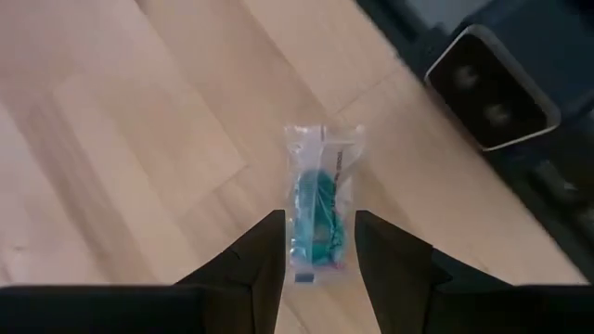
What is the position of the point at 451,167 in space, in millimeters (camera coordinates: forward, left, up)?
(138, -70, 1)

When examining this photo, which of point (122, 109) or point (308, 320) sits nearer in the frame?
point (308, 320)

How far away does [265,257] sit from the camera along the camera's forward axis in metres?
0.069

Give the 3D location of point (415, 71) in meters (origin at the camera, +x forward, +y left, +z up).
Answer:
(0.145, -0.056, 0.048)

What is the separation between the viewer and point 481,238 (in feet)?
0.439

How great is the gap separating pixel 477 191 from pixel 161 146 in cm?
15.7

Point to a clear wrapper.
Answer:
[319, 200]

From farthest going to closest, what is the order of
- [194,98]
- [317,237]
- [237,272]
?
[194,98] > [317,237] > [237,272]

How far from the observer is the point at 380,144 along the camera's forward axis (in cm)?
14.4

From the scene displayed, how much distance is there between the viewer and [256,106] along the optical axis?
0.503 ft

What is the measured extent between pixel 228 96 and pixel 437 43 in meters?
0.107

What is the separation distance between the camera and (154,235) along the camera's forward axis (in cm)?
15.3

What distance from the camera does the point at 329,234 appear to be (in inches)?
5.30

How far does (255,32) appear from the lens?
15.8cm

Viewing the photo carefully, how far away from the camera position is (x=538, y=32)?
90 millimetres

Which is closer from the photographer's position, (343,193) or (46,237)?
(343,193)

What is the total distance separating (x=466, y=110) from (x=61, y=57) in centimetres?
21.5

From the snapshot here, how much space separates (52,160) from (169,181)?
71mm
